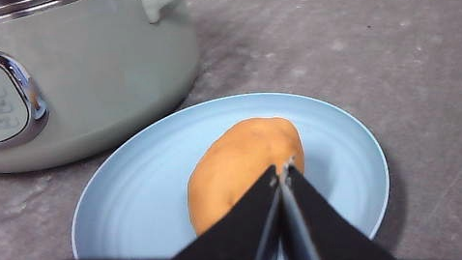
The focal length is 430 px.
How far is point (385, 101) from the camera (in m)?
0.379
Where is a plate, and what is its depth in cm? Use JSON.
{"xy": [130, 216], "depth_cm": 29.1}
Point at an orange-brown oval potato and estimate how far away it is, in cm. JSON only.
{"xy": [259, 142], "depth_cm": 25.6}
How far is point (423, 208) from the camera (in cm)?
27.5
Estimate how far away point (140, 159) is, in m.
0.329
